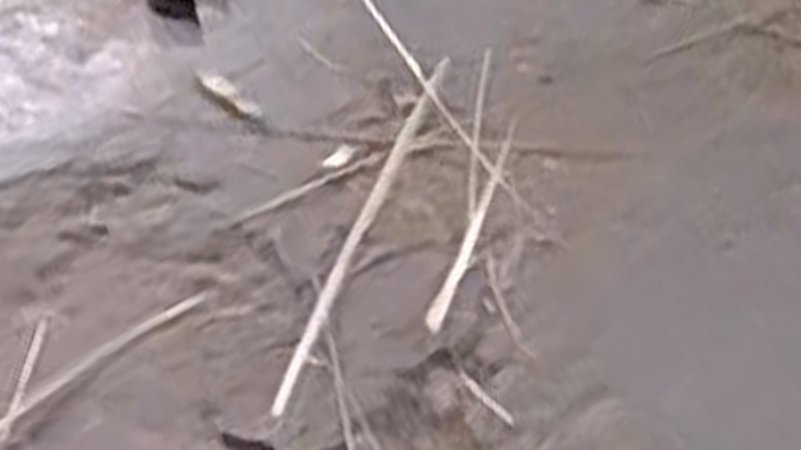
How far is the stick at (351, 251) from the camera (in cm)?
105.9
